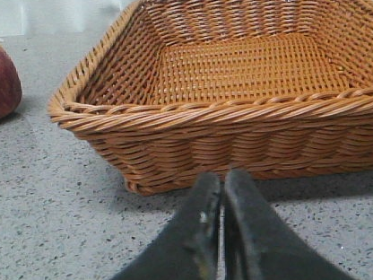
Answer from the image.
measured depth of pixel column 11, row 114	0.414 metres
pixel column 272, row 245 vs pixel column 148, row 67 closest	Pixel column 272, row 245
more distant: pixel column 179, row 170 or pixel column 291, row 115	Pixel column 179, row 170
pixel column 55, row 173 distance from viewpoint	0.314 metres
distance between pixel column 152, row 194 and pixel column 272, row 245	0.203 metres
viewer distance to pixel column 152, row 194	0.276 metres
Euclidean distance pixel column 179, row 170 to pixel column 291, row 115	0.079 metres
